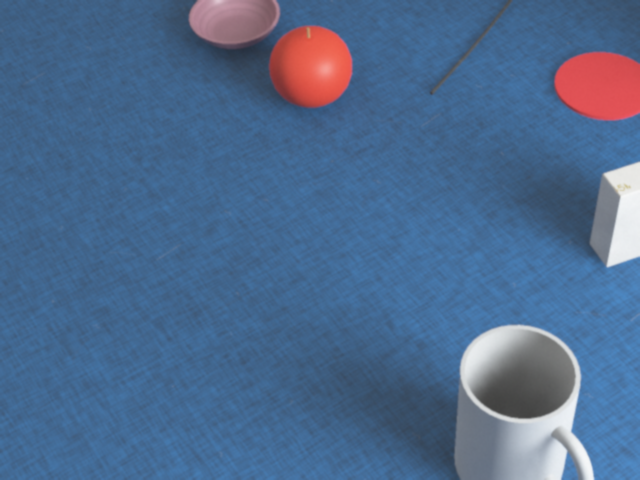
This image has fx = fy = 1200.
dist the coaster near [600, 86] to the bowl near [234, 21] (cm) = 37
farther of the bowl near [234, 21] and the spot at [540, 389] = bowl near [234, 21]
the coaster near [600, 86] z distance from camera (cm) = 113
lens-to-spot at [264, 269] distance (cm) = 101
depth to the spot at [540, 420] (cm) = 77
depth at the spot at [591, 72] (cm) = 115
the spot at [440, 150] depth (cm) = 109
